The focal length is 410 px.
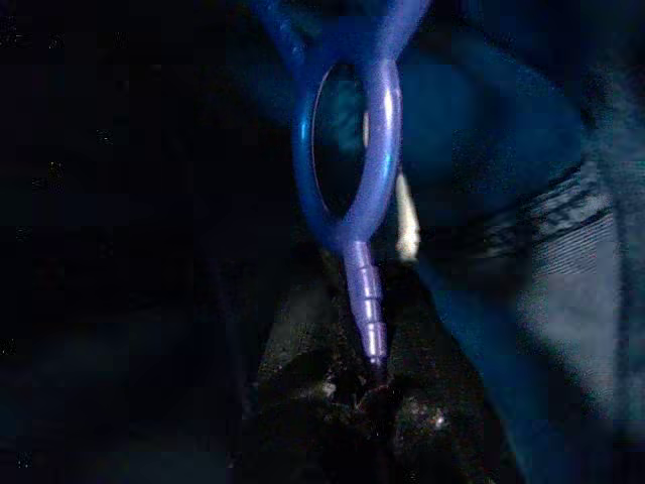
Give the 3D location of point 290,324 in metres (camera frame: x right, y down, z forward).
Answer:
(-0.005, 0.014, 0.066)

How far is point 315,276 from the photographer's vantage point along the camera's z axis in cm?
7.4

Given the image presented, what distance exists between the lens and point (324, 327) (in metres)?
0.066

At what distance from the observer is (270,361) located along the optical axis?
0.063 meters

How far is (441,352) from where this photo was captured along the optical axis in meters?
0.064

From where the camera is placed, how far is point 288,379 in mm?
60

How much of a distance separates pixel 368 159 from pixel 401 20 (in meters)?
0.020

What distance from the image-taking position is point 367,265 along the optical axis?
0.233 ft

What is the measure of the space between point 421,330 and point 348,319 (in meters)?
0.012

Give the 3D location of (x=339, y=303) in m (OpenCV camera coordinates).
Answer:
(0.003, 0.011, 0.071)

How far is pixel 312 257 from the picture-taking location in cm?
7.8

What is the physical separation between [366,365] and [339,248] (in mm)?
22

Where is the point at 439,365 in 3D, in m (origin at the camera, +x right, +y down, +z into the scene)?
(0.019, 0.019, 0.063)

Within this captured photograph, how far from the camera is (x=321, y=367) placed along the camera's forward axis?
0.062m

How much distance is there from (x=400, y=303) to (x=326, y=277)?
1.4cm

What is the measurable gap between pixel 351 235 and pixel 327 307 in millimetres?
14

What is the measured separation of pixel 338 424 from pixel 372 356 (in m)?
0.013

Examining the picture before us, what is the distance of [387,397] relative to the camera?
0.063m
